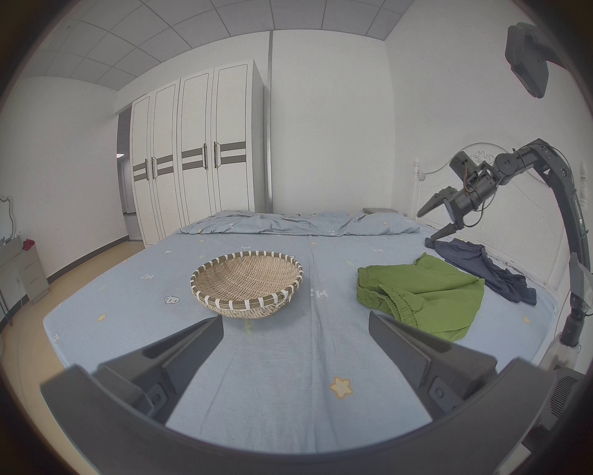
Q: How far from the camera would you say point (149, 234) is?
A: 1525 mm or so.
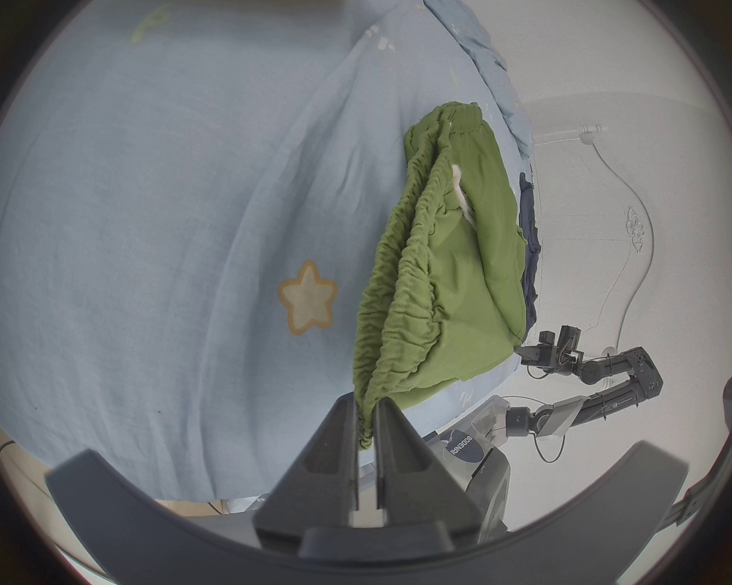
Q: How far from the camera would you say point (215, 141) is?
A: 63 mm or so.
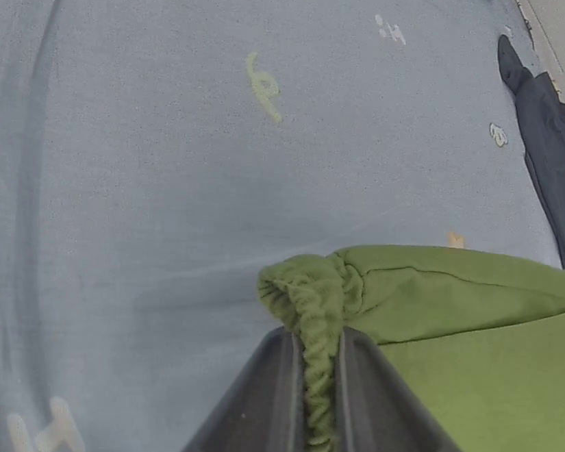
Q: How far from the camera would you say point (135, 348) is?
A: 159 mm or so.
